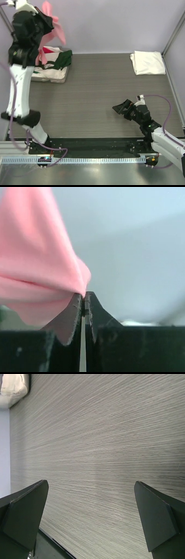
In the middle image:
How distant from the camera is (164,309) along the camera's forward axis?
0.974m

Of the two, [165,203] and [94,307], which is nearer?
[94,307]

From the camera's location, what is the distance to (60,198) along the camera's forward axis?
0.484 metres

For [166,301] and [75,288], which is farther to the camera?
[166,301]

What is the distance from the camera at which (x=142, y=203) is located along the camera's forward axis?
53.1cm

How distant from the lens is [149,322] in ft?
3.300

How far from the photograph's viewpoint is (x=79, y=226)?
0.554 m

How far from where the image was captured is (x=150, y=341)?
3.4 centimetres

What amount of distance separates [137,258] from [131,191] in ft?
0.783

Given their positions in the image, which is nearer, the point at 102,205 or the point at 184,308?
the point at 102,205

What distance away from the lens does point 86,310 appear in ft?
0.359

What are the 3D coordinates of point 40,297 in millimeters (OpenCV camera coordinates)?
(-44, 15, 180)

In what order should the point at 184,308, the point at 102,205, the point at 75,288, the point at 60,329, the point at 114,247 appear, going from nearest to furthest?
the point at 60,329 → the point at 75,288 → the point at 102,205 → the point at 114,247 → the point at 184,308

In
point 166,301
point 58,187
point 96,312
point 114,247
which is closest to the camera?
point 96,312

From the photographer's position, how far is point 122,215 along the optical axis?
549 mm

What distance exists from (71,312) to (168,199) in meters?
0.527

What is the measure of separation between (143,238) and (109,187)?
0.198 m

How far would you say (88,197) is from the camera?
49.5 centimetres

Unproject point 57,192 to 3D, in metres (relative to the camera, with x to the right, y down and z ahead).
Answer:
(-0.080, -0.196, 0.474)

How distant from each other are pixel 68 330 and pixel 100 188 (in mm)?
464

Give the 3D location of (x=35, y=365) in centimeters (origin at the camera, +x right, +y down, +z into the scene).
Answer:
(-0.8, 1.2, 3.1)

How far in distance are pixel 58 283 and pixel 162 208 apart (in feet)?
1.568

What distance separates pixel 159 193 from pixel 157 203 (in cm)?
2.9
